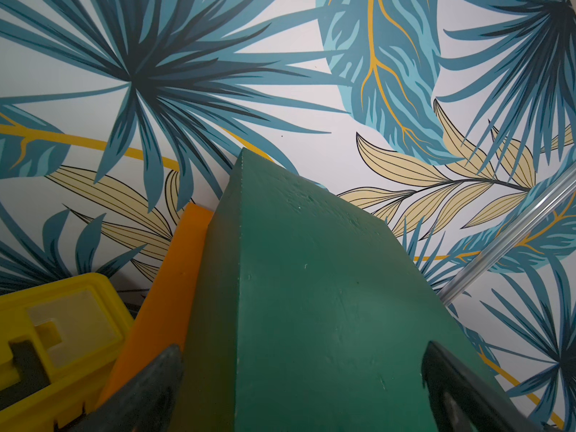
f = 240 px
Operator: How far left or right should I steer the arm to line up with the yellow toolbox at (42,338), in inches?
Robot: 12.7 inches left
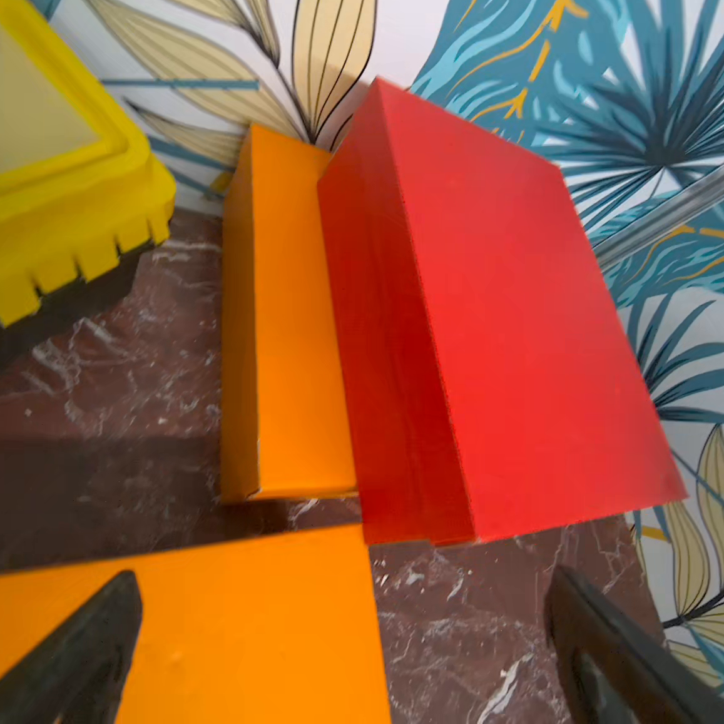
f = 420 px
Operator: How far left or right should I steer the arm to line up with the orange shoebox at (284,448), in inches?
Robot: 1.7 inches left
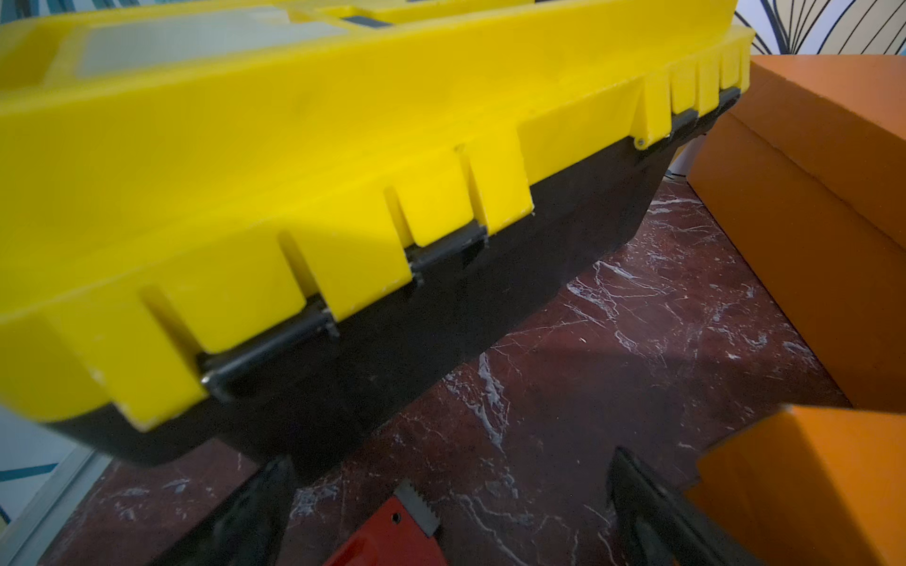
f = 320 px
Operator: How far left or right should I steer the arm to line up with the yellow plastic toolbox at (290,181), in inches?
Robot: 1.5 inches left
